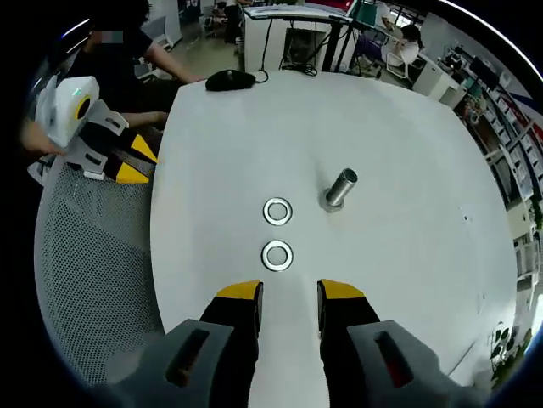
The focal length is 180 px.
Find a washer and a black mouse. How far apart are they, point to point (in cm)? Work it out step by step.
Washer: at (274, 244), depth ≈ 20.1 cm
Black mouse: at (229, 80), depth ≈ 30.4 cm
Difference across the image ≈ 32.5 cm
Depth difference = 30.4 − 20.1 = 10.3 cm
Straight-line distance = √(difference across the image² + depth difference²) = √(32.5² + 10.3²) = 34.1 cm
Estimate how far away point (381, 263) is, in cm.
20.0
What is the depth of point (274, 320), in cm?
16.7
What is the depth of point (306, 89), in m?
0.34
